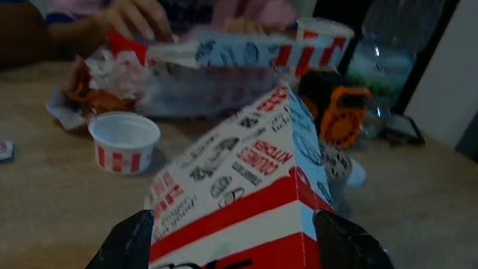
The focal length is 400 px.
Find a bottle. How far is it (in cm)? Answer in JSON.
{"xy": [404, 15], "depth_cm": 49.8}
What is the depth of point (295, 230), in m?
0.127
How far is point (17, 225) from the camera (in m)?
0.316
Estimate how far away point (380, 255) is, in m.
0.084
